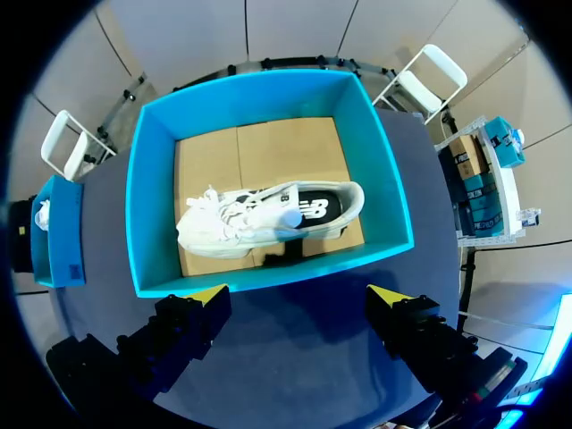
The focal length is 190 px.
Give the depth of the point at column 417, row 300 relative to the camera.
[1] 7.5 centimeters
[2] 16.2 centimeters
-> [1] 7.5 centimeters
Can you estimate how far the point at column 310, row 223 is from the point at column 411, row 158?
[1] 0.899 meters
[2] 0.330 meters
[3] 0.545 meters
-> [2] 0.330 meters
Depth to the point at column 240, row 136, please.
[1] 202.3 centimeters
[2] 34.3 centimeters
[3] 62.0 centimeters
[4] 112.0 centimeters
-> [2] 34.3 centimeters
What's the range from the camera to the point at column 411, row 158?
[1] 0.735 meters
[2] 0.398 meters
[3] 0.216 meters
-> [2] 0.398 meters
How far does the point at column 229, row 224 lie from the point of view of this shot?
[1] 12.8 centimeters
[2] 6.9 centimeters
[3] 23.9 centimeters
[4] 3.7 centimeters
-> [3] 23.9 centimeters
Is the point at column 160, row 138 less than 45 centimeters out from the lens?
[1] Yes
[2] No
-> [1] Yes
